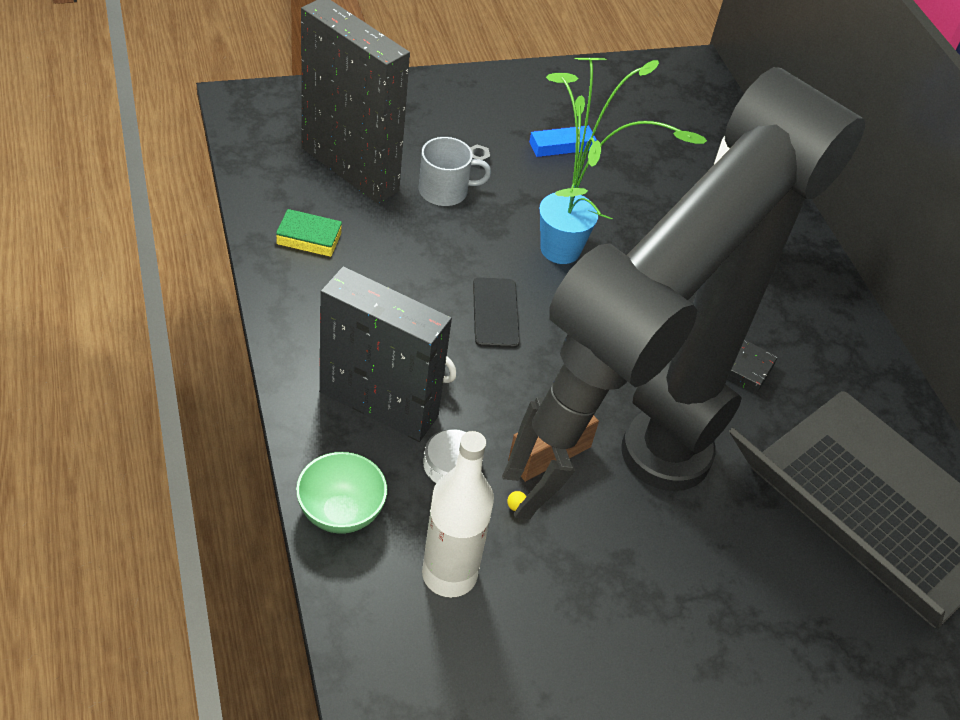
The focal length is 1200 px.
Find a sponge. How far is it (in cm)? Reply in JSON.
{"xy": [309, 232], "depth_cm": 198.0}
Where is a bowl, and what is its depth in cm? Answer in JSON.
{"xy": [341, 492], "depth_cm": 168.5}
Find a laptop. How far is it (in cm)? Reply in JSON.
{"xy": [872, 500], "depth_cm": 176.8}
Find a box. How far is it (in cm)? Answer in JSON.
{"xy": [751, 367], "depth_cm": 189.6}
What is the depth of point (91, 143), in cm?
340.7
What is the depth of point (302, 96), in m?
2.06
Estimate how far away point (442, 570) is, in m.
1.55
